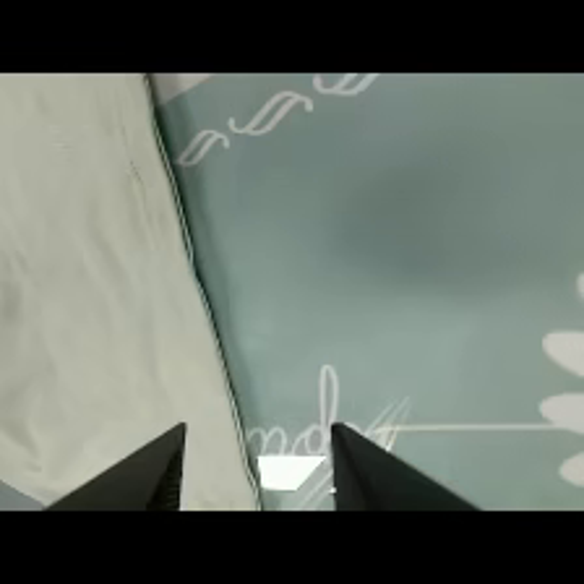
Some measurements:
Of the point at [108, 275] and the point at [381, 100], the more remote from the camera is the point at [108, 275].
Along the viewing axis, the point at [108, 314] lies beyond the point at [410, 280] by 0.103 m.
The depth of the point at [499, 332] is 0.186 m.
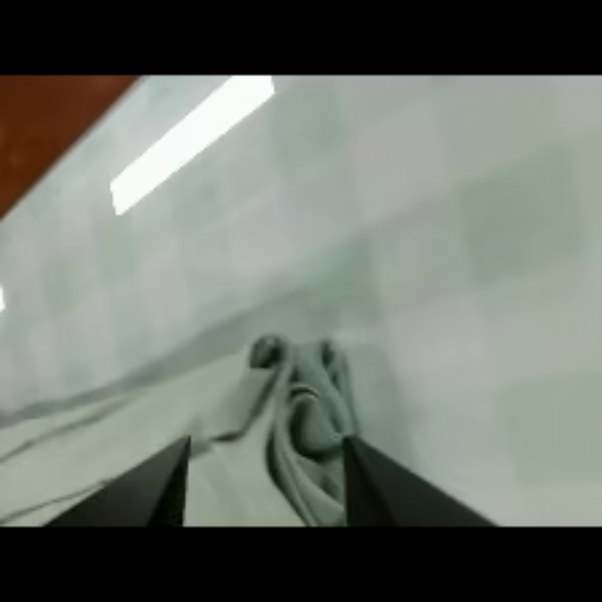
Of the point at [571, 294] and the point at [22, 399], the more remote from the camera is the point at [22, 399].
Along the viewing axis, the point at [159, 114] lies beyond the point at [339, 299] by 0.071 m.
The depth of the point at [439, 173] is 0.234 m.
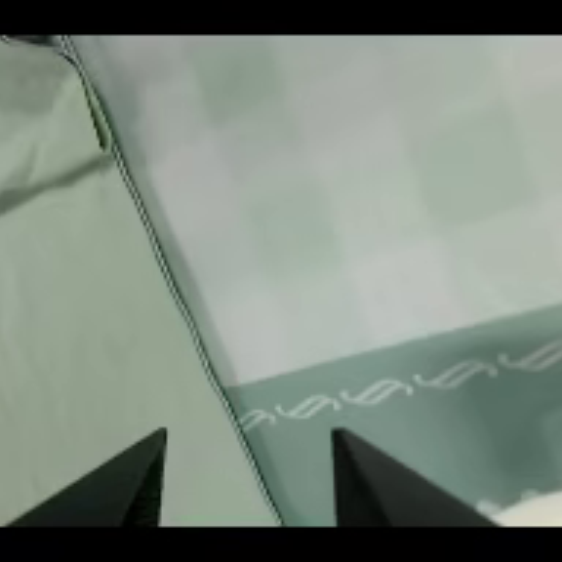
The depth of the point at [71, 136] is 0.350 m.
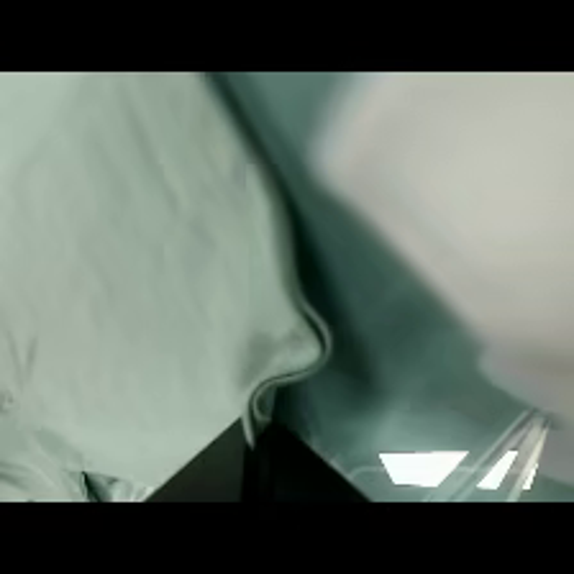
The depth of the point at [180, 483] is 0.140 m.
